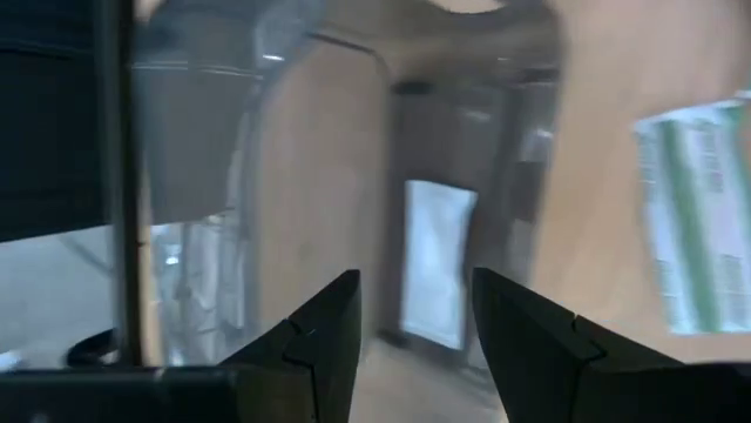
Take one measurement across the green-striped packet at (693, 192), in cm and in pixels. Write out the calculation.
Real size ≈ 8.9 cm
Edges: (693, 106), (693, 334)
Size in the image = 334 − 106 = 228 px
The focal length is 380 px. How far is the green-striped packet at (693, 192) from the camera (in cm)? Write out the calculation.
Distance from the camera = focal length × real size / size in the image = 380 × 8.9 / 228 = 14.8 cm
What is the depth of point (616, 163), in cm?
15.3
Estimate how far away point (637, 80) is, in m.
0.14
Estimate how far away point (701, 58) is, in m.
0.13
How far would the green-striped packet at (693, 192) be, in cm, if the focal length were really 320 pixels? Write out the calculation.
Distance from the camera = focal length × real size / size in the image = 320 × 8.9 / 228 = 12.5 cm
